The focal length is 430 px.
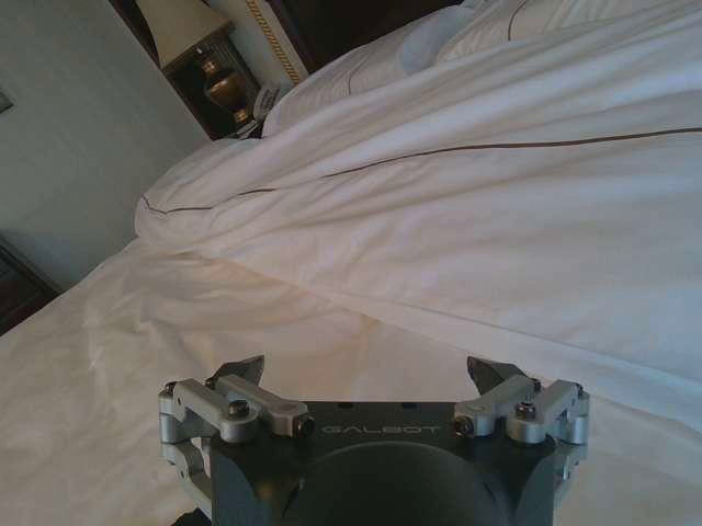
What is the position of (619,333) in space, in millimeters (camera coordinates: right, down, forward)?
(158, 39, 247)

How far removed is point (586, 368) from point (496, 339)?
60mm

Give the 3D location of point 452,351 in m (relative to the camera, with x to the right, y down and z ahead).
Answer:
(0.084, 0.067, 0.339)

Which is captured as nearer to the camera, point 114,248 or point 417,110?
point 417,110

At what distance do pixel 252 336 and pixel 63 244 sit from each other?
9.479ft

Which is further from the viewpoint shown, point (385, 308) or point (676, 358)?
point (385, 308)

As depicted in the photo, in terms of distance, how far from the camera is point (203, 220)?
76.9 centimetres

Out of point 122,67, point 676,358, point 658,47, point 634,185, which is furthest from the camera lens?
point 122,67

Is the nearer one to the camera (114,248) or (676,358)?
(676,358)

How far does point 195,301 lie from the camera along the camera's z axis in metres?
0.683

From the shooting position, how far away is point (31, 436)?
0.602 m

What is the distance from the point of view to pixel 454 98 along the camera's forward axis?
489 millimetres

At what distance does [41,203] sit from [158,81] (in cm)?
113.3

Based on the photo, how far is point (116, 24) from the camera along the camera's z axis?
2.828m

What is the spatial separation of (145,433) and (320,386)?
22.7 centimetres

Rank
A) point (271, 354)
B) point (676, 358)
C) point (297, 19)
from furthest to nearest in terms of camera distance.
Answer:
point (297, 19), point (271, 354), point (676, 358)

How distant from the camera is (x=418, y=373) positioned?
0.340 metres

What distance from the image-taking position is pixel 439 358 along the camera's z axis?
1.117 feet

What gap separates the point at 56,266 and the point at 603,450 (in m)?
3.272

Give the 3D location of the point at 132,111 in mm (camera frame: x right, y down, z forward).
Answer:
(-1472, -1072, 2939)

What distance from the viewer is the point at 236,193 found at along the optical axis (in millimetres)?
719

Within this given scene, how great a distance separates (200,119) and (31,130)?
1.033 metres

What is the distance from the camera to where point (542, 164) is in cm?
34.4
